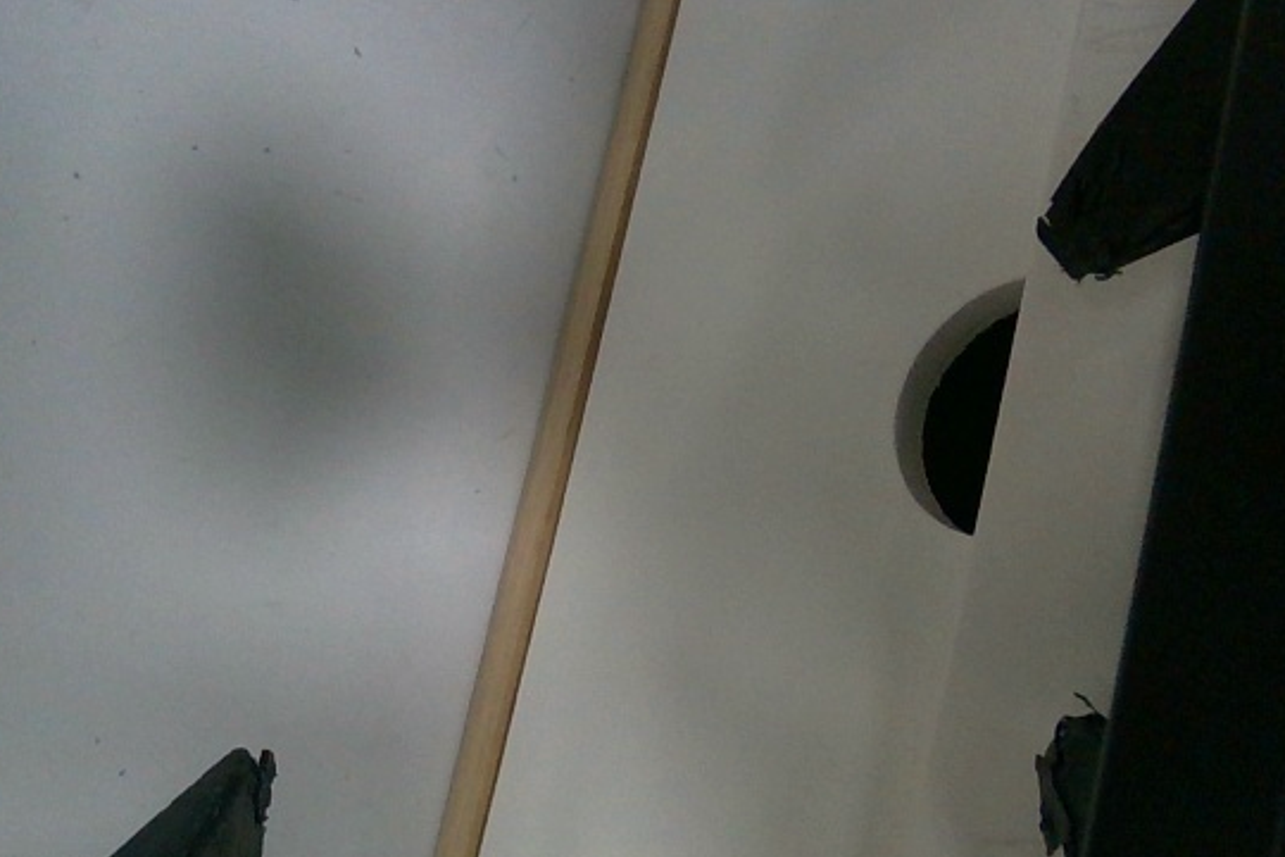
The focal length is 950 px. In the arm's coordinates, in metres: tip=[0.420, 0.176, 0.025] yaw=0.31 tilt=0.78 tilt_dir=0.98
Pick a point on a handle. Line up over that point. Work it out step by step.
Handle: at (1202, 558)
Going straight down, the gripper lands at: (219, 611)
Error right in the image ≈ 0.002 m
Error up in the image ≈ 0.026 m
Image right, in the arm's axes = (cos(yaw), sin(yaw)) = (cos(0.31), sin(0.31)) = (0.952, 0.305)
Image up, in the arm's axes = (-sin(yaw), cos(yaw)) = (-0.305, 0.952)
Move = error right × image right + error up × image up = 0.002 × (0.952, 0.305) + 0.026 × (-0.305, 0.952) = (-0.006, 0.025) m
New position = tip + move = (0.420, 0.176) + (-0.006, 0.025) = (0.414, 0.201) m
Distance to move = √((-0.006)² + 0.025²) = 0.026 m
Lined up already (within 0.02 m)? 0.026 ≥ 0.02, so no
